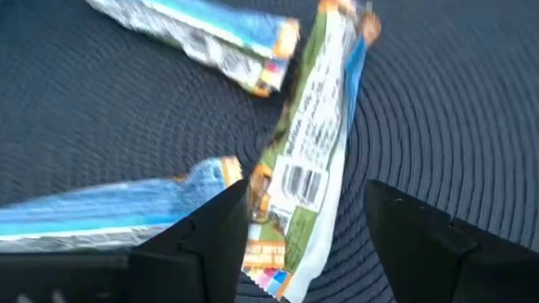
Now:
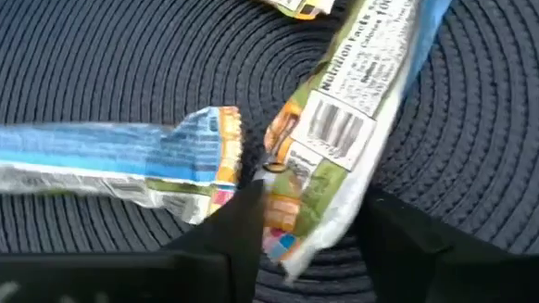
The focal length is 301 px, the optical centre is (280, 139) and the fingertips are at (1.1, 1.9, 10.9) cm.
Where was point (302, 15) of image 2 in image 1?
[259, 91]
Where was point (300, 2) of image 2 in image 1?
[257, 80]
